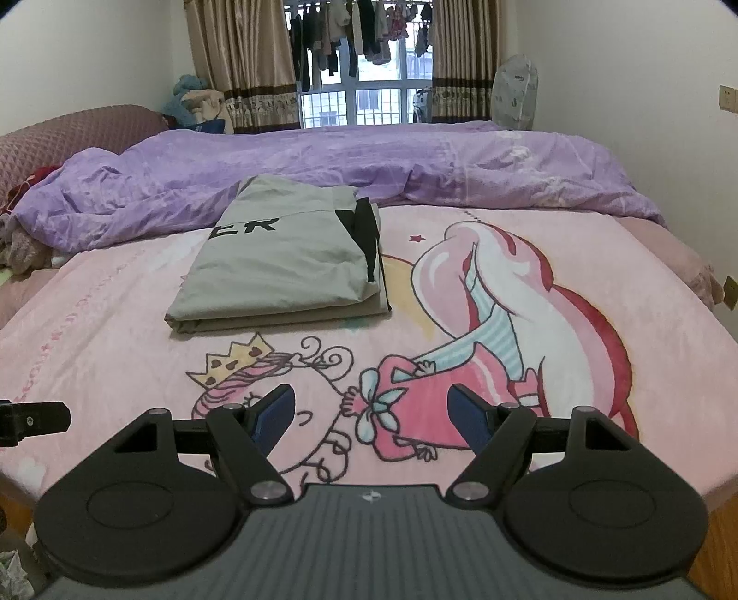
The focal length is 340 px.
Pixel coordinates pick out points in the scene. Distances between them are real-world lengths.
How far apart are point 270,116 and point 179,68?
106.0 cm

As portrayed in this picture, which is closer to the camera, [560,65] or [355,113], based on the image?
[560,65]

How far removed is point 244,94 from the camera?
2.005 m

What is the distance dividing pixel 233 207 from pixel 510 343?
1.660ft

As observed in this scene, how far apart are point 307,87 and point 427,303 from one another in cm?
347.3

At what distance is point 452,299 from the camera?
1.357 feet

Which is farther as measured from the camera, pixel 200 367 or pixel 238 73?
pixel 238 73

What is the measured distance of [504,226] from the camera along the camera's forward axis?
576 mm

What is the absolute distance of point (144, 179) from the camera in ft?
2.657

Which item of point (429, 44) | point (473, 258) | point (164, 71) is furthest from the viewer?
point (429, 44)

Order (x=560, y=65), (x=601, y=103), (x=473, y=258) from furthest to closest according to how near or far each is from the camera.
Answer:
1. (x=560, y=65)
2. (x=601, y=103)
3. (x=473, y=258)

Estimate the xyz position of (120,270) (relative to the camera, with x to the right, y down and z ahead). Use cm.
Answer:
(-49.0, -7.7, 53.9)

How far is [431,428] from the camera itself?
26.9 cm

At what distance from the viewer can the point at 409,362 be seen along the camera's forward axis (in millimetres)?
334

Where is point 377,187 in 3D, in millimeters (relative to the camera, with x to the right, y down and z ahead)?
(16, -255, 688)

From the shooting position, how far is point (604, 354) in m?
0.310

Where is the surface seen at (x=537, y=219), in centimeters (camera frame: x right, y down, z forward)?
(33.0, -17.6, 59.9)

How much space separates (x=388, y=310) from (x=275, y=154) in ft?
2.264

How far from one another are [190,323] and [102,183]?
0.842 m

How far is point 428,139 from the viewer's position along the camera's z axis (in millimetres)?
812

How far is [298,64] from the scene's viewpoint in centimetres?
270.1

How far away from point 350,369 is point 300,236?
0.230 metres

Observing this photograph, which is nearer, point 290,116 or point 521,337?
point 521,337
